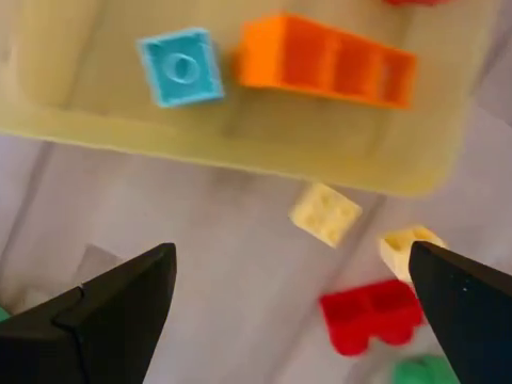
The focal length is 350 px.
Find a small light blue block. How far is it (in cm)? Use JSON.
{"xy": [179, 67], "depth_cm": 17.7}
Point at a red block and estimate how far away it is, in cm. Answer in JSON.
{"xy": [371, 316], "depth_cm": 22.4}
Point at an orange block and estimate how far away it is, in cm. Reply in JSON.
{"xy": [325, 62], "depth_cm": 17.1}
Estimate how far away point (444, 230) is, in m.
0.24
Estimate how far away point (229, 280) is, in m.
0.25
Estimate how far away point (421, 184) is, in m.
0.24
